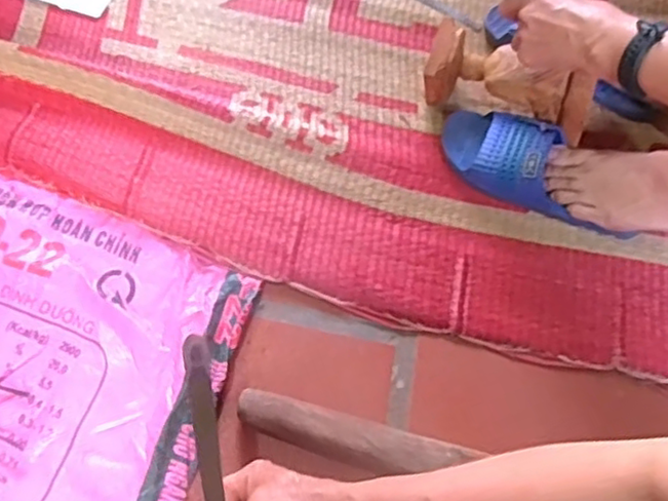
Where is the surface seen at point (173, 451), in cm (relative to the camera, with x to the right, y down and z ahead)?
(-14.5, 18.1, 58.9)

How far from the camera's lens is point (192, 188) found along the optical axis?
711mm

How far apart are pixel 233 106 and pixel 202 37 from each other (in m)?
0.13

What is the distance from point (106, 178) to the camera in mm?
700

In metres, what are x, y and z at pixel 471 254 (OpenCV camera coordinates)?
(0.139, 0.003, 0.705)

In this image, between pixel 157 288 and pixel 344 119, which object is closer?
pixel 157 288

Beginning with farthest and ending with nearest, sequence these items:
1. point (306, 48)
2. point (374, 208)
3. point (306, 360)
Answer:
point (306, 48) → point (374, 208) → point (306, 360)

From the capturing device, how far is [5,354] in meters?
0.62

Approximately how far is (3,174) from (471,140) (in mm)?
516

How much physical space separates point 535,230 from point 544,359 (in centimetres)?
13.9

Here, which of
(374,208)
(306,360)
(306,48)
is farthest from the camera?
(306,48)

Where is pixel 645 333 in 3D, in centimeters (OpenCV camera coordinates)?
(29.9, 7.9, 68.9)

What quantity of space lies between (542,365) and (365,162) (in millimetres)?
270

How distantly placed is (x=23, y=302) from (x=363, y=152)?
0.39 m

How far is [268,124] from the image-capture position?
736 millimetres

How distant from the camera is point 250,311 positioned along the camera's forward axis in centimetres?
66.2

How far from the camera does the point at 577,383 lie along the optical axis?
0.66 metres

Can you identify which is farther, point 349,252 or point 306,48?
point 306,48

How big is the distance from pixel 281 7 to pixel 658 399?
1.961ft

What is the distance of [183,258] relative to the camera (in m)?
0.68

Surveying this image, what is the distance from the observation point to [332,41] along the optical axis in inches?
32.03

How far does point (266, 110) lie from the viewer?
0.77 metres
